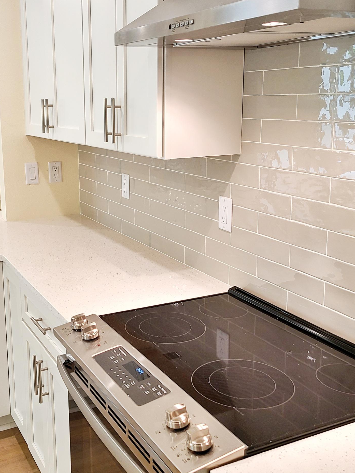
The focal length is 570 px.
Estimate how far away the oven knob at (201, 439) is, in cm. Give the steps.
Endpoints: (200, 423), (199, 452)
True size ≈ 5.5 cm
Apparent size = √((200 − 199)² + (452 − 423)²) = 29 px
Distance = focal length × true size ÷ apparent size = 570 × 5.5 ÷ 29 = 108.1 cm
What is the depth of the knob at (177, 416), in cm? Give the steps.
Endpoints: (177, 403), (177, 430)
True size ≈ 5.4 cm
Apparent size = 430 − 403 = 27 px
Distance = focal length × true size ÷ apparent size = 570 × 5.4 ÷ 27 = 114.0 cm
